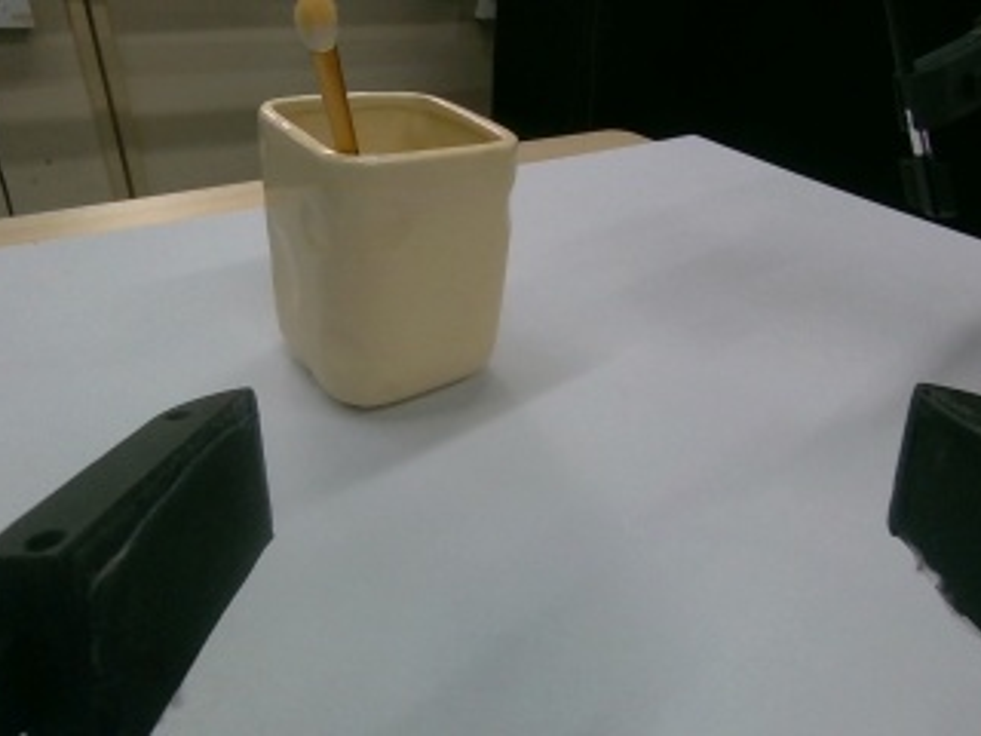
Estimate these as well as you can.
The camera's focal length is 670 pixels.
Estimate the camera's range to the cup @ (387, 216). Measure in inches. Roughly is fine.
Depth: 9 in.

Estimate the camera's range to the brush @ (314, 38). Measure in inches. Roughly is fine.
Depth: 7 in.

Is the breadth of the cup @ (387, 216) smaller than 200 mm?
yes

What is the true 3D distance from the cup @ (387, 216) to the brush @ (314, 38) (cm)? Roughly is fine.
Somewhere around 6 cm.

